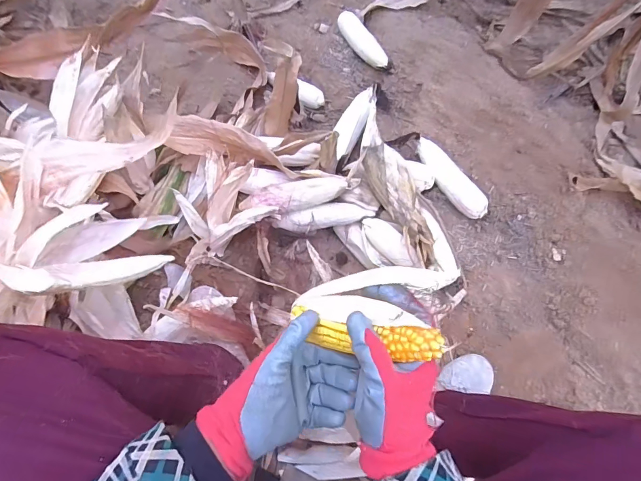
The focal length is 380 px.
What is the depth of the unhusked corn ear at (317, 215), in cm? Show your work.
Edge pixels: (274, 227), (364, 208)
Real size ≈ 18.9 cm
Size in pixels = √((364 − 274)² + (227 − 208)²) = 92 px
Distance = focal length × real size ÷ size in pixels = 380 × 18.9 ÷ 92 = 78.1 cm
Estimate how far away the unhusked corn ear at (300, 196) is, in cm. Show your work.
Edge pixels: (238, 207), (349, 185)
Real size ≈ 22.7 cm
Size in pixels = √((349 − 238)² + (207 − 185)²) = 113 px
Distance = focal length × real size ÷ size in pixels = 380 × 22.7 ÷ 113 = 76.3 cm
